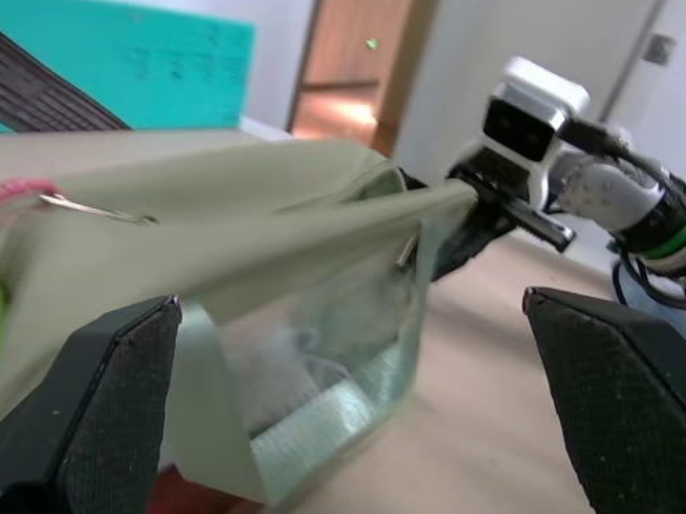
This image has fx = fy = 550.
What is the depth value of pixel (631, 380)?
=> ~7.2 centimetres
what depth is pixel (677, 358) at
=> ~7.1 centimetres
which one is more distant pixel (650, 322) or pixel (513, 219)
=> Pixel (513, 219)
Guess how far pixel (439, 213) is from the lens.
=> ~27.0 centimetres
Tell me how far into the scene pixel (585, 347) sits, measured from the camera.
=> ~8.4 centimetres
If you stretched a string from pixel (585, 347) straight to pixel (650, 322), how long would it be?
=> ~0.9 centimetres
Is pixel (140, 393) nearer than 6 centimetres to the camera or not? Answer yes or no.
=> No
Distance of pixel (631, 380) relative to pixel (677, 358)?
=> ~0.6 centimetres
